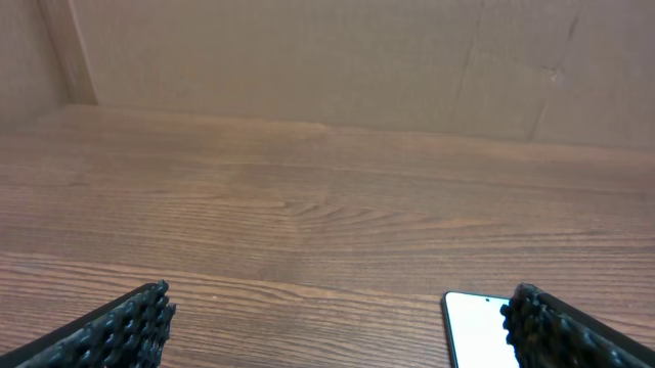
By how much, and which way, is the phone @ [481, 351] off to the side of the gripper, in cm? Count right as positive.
11.6
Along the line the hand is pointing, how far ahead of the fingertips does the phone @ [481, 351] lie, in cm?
9.8
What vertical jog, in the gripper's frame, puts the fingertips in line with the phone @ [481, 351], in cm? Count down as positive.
15.0
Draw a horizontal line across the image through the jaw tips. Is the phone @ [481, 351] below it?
yes
